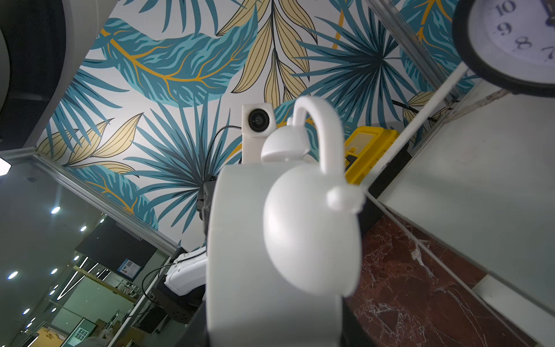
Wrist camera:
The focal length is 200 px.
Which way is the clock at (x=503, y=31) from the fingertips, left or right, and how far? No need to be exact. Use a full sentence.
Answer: For the fingers to line up with the clock at (x=503, y=31), the hand should shift 14 cm right.
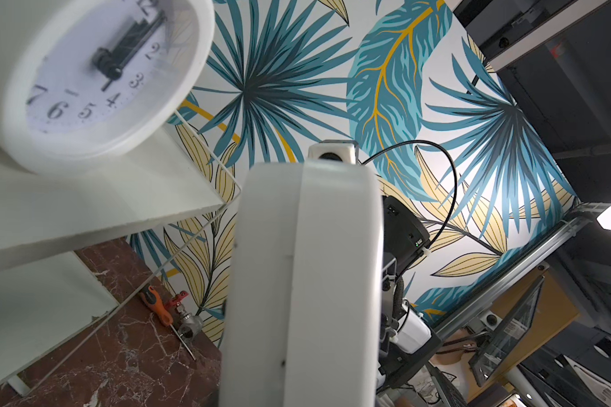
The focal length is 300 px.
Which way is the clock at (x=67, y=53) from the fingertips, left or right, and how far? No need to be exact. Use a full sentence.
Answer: For the fingers to line up with the clock at (x=67, y=53), the hand should shift 7 cm left.
